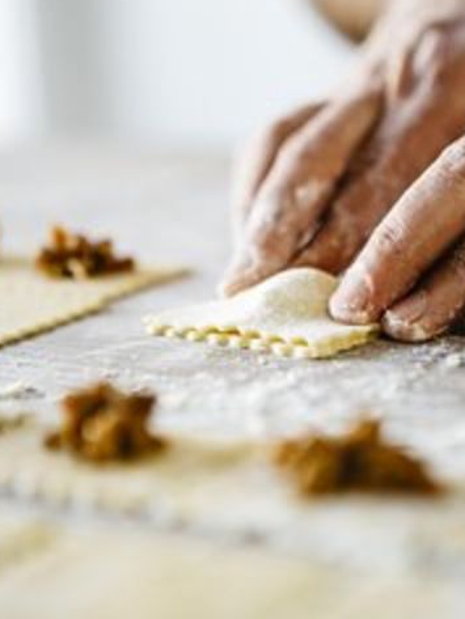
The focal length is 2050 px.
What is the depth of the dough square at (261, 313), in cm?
60.3
